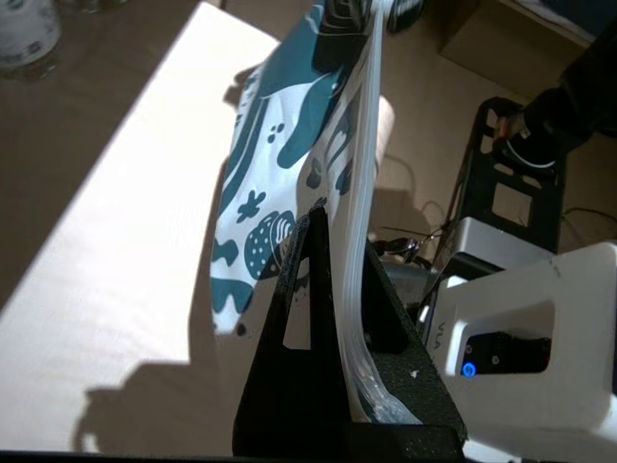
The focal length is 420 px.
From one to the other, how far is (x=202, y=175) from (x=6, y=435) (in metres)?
0.205

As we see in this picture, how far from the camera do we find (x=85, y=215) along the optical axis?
0.281 m

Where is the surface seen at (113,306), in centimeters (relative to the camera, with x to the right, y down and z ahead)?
(-13.0, 4.9, 26.8)

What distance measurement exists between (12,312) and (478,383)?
0.357 m

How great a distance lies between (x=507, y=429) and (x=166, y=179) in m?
0.326

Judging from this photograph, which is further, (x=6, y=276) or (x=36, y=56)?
(x=36, y=56)

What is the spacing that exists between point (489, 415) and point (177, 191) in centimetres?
30.3

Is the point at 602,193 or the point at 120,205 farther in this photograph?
the point at 602,193

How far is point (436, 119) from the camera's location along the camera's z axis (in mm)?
1467

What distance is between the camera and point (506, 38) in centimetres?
129.7

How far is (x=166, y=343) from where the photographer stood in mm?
272

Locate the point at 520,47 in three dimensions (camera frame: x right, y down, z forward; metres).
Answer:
(0.646, -0.566, 1.310)

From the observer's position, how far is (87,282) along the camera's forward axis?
268 mm

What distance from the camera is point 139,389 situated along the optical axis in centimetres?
25.8

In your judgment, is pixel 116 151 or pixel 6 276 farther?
pixel 116 151

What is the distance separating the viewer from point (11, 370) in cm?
23.7

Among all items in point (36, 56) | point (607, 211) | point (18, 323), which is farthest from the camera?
point (607, 211)

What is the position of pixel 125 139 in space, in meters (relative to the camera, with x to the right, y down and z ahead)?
(-0.138, -0.069, 0.307)

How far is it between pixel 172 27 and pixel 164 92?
6.5 cm

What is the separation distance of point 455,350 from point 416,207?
36.23 inches

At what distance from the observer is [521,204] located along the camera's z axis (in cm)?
58.7

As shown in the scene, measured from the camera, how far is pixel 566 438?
0.288 meters

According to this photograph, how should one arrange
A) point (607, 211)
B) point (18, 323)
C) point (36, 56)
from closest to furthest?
point (18, 323) → point (36, 56) → point (607, 211)
